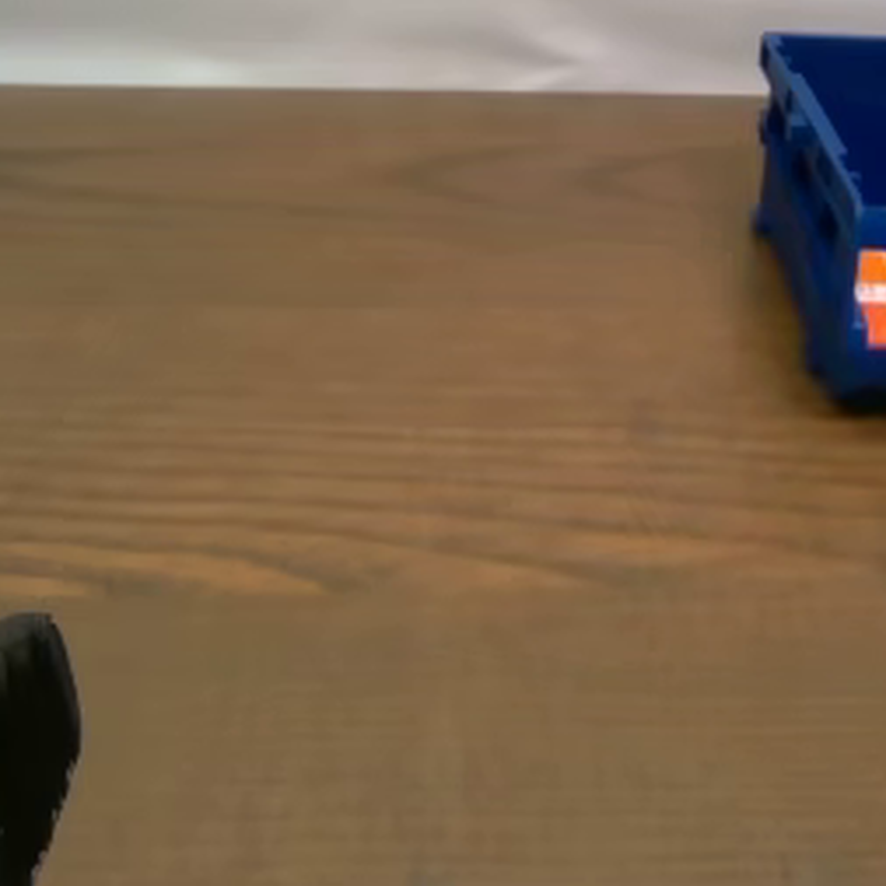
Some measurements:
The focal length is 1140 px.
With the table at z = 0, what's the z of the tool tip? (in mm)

163

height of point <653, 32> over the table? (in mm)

36

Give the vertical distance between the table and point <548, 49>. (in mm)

24

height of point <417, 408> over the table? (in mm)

0

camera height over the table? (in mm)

245

